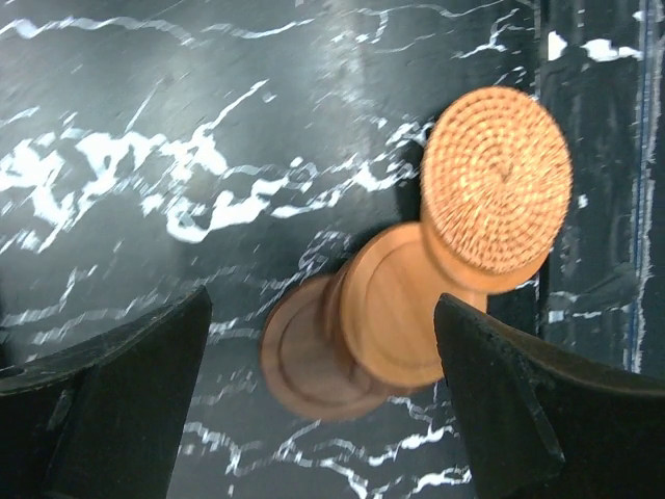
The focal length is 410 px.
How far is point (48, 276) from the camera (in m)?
0.206
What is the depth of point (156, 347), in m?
0.105
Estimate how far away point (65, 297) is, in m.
0.210
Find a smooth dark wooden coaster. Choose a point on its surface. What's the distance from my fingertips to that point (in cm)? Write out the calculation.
Where the fingertips would meet: pixel (319, 304), depth ≈ 14.9 cm
Smooth dark wooden coaster: pixel (306, 378), depth ≈ 23.3 cm
Ahead = object depth - fingertip depth = 23.3 - 14.9 = 8.4 cm
Right of the fingertips ≈ -0.9 cm
Down from the fingertips ≈ 5.4 cm
Distance = √(ahead² + right² + down²) = √(8.4² + (-0.9)² + 5.4²) = 10.0 cm
